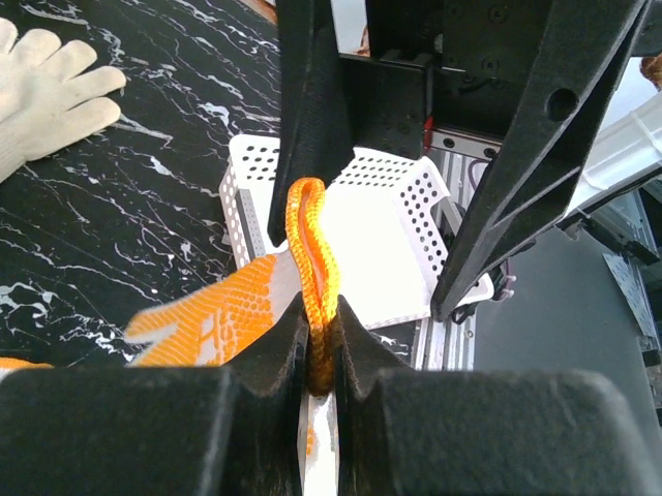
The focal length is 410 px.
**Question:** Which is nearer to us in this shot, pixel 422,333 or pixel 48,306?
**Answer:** Pixel 48,306

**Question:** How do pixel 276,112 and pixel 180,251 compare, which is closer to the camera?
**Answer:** Pixel 180,251

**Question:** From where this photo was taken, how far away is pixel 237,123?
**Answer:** Approx. 52.5 cm

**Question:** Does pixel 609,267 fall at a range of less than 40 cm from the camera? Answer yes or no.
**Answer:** No

